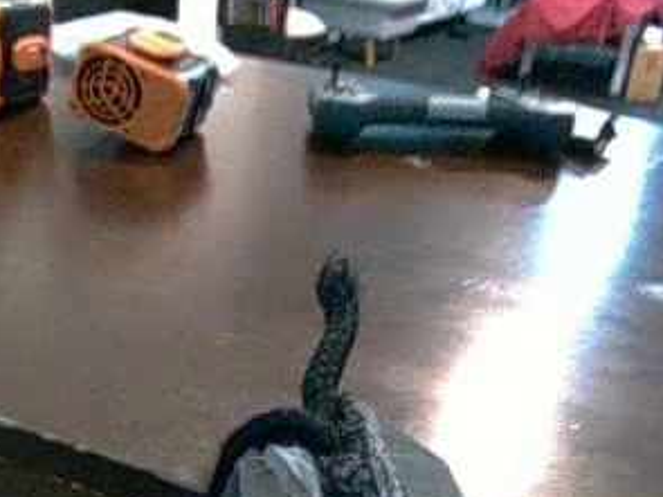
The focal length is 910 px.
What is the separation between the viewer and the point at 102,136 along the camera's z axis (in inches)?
24.97

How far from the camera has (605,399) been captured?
1.150 feet

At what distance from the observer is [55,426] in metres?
0.291

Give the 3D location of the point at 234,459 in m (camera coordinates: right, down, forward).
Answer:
(-0.012, 0.026, 0.108)

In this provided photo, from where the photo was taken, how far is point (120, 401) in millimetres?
311

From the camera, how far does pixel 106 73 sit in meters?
0.591

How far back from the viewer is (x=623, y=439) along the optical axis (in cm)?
32.5

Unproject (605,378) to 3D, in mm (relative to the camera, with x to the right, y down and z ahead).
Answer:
(107, 52, 367)

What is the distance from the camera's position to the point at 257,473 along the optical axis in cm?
9.1

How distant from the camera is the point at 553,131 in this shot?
697mm

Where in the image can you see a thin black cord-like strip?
(329, 338)
